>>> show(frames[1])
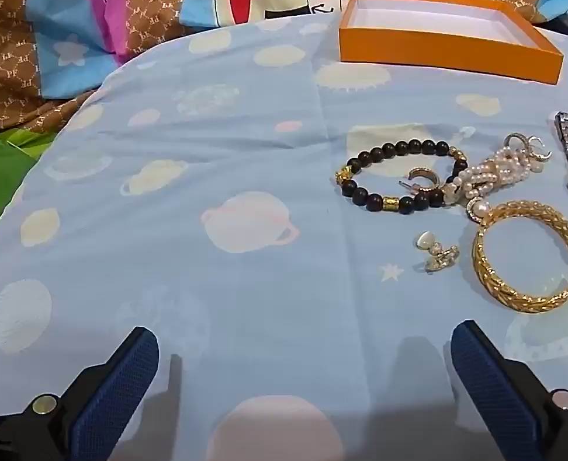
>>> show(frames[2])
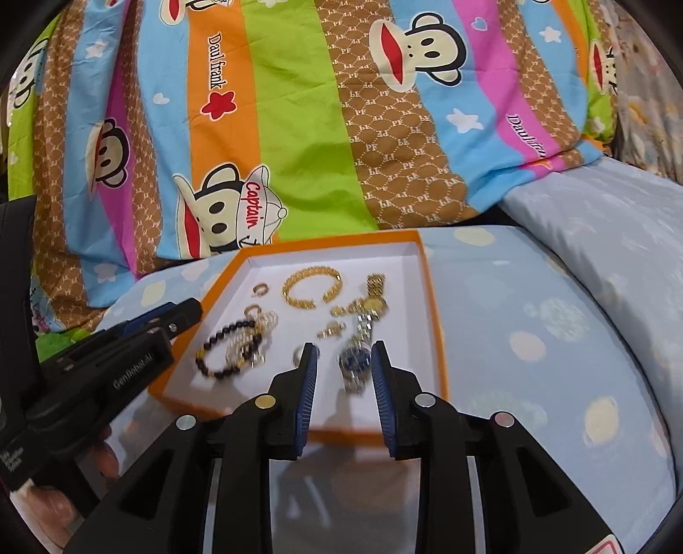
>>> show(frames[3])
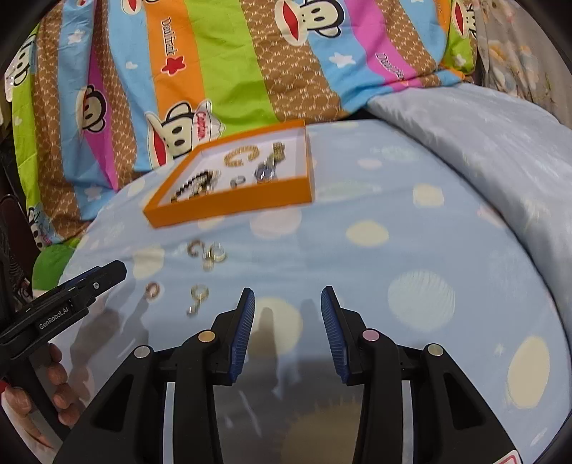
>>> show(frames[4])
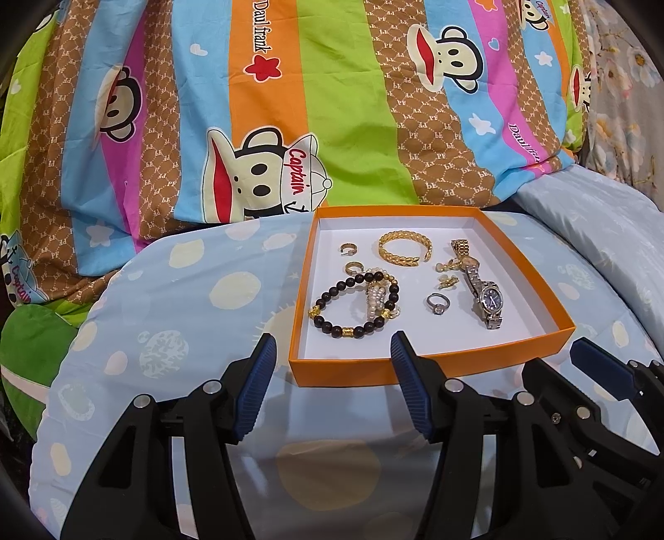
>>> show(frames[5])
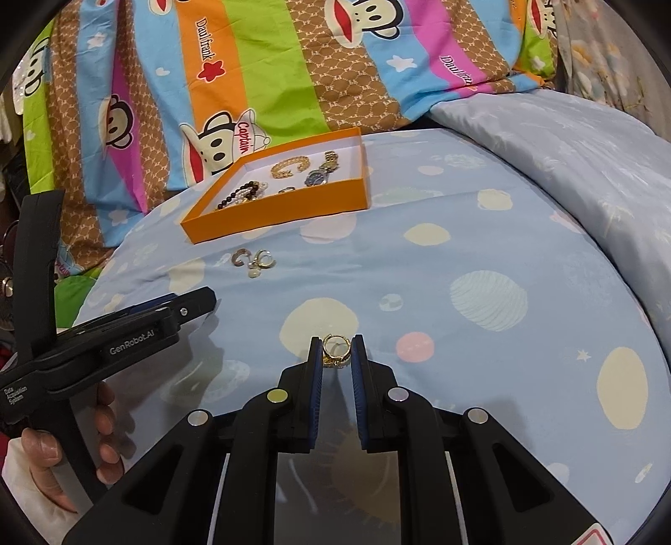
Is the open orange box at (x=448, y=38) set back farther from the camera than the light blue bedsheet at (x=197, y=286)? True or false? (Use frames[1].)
true

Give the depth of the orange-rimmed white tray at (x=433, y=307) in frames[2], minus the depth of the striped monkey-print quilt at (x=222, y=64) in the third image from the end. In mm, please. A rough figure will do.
-223

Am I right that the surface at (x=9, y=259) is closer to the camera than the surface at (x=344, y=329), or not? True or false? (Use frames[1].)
false

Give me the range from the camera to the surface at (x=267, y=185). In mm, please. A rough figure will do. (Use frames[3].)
205

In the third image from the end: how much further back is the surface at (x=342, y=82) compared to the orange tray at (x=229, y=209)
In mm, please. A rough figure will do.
169

